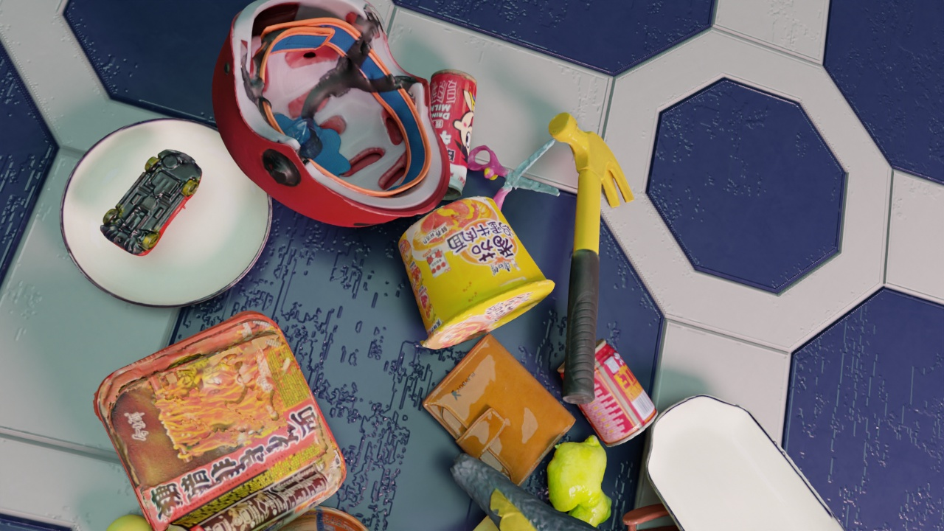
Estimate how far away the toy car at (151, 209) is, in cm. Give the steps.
Opposite edges: (186, 154), (117, 246)
True size ≈ 10.8 cm
Size in the image = √((186 − 117)² + (246 − 154)²) = 115 px
Focal length ≈ 680 px
Depth = focal length × true size / size in the image = 680 × 10.8 / 115 = 63.9 cm
